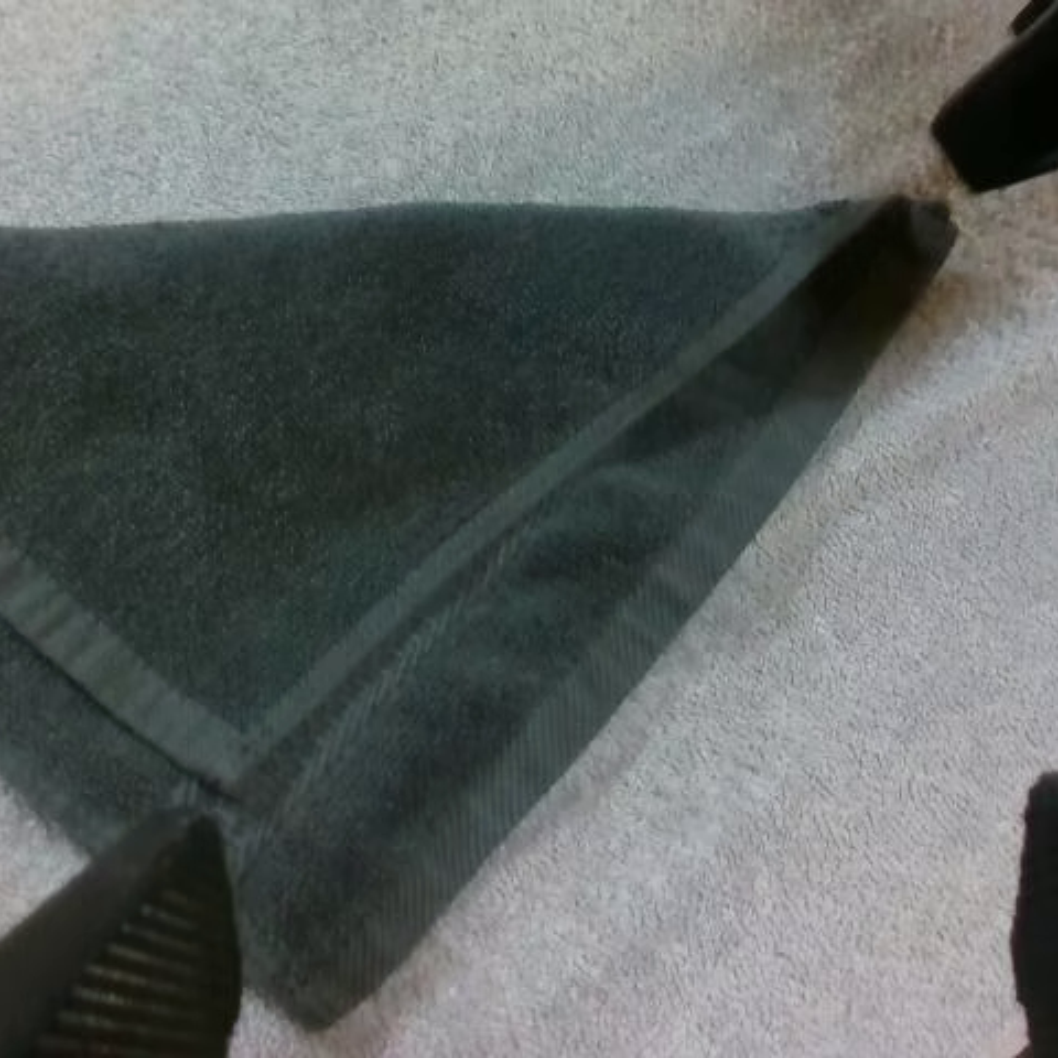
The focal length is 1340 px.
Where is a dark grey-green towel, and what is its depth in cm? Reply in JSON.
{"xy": [342, 505], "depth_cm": 33.5}
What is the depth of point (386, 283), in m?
0.361
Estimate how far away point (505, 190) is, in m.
0.380
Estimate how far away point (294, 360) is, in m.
0.347
